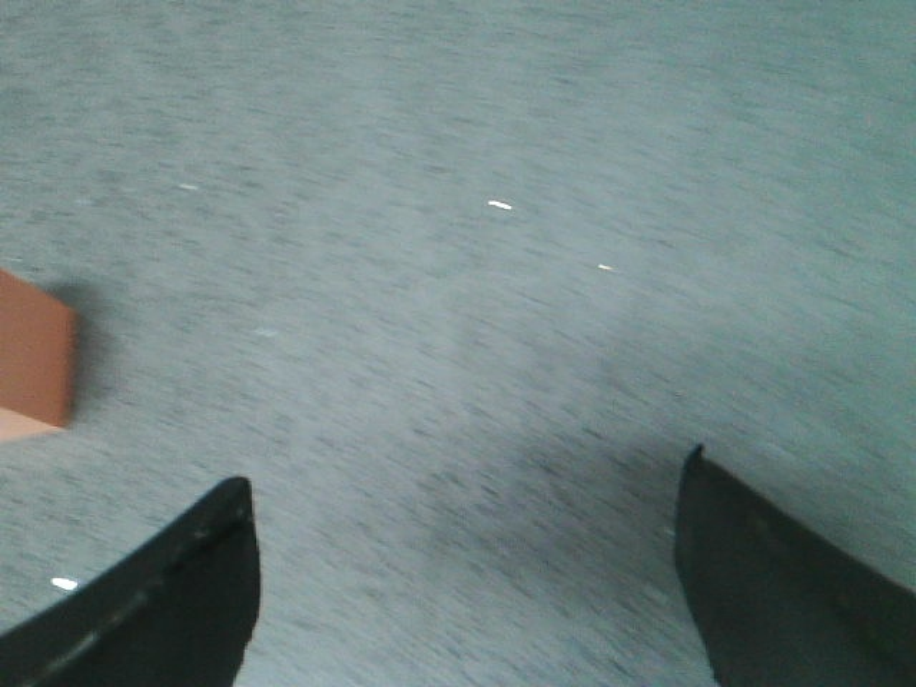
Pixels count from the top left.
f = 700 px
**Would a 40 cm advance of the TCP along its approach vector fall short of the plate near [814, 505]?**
The camera can't see the plate from here.

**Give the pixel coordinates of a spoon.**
I can't answer that: there isn't a spoon in the photo.

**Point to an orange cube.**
[32, 364]

